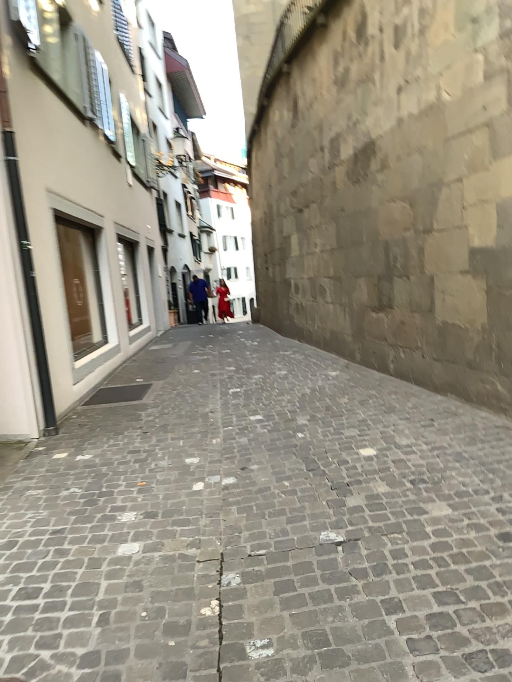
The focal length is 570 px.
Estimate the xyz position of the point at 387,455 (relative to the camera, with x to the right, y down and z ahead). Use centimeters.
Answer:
(77, 72, 334)

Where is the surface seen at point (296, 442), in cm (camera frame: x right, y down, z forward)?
(28, 73, 382)

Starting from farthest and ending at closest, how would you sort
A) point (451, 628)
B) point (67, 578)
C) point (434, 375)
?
point (434, 375) → point (67, 578) → point (451, 628)

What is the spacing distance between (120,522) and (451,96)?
3.61 m

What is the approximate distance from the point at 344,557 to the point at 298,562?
0.19 meters

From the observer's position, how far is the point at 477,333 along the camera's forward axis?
13.3ft

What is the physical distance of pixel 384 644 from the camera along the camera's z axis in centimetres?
183

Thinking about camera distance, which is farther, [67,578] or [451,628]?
[67,578]

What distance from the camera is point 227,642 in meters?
1.94

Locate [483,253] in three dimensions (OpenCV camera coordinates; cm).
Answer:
(157, -55, 391)

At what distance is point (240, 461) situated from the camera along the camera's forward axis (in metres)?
3.64

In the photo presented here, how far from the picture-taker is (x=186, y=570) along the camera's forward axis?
94.9 inches

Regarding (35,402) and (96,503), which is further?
(35,402)

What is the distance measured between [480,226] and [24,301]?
11.7 feet

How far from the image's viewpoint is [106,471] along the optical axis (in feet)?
12.0

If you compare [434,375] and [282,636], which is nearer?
[282,636]

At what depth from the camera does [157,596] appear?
7.34 feet

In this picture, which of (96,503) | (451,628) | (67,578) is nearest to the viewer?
(451,628)

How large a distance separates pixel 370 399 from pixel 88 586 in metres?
2.75

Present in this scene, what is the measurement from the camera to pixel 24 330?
15.2ft

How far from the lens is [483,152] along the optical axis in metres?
3.82

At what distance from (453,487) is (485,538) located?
1.59 ft

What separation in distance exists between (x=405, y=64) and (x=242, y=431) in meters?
3.31
